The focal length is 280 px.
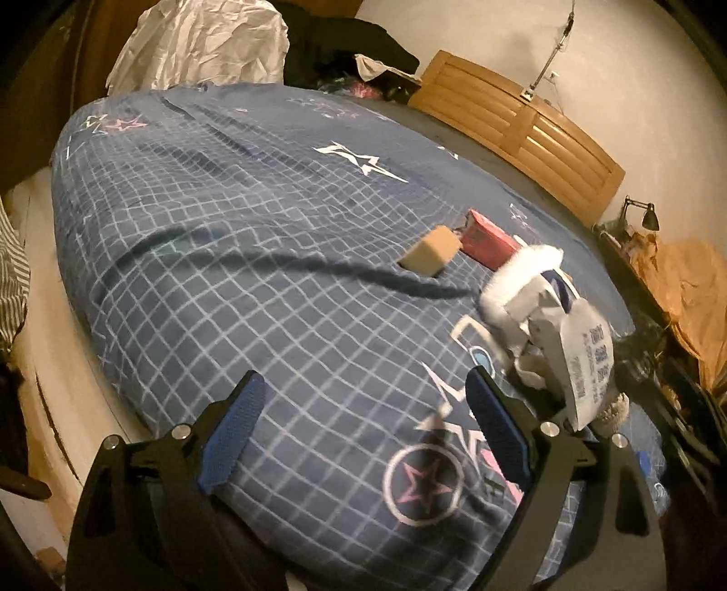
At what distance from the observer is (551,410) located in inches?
7.08

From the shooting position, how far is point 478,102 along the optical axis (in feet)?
4.528

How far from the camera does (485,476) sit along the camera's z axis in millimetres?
112

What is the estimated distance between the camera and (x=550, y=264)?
0.726 feet

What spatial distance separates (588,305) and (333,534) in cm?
20.0

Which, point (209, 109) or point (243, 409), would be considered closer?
point (243, 409)

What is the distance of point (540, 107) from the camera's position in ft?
3.935

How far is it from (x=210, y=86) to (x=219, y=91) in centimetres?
8.5

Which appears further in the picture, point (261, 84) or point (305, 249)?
point (261, 84)

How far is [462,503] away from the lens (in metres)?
0.101

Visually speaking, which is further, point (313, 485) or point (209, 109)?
point (209, 109)

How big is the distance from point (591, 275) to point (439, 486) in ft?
2.406

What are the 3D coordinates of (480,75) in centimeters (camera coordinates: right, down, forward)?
(75.6, -149.5, 128.3)

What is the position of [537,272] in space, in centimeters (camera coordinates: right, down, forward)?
(15.5, -2.5, 21.8)

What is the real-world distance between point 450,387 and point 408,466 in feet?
0.177

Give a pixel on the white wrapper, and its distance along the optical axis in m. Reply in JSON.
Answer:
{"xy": [573, 346], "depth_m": 0.149}

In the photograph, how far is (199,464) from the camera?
5.6 centimetres

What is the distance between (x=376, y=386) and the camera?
0.130m
